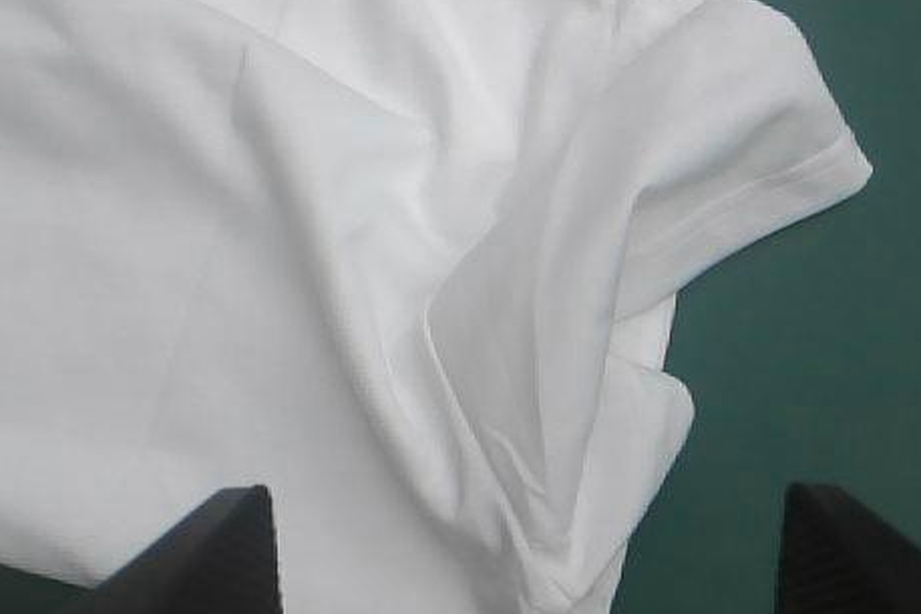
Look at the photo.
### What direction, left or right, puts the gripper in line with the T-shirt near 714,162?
Right

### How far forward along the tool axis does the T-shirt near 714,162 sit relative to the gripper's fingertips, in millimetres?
Roughly 192 mm

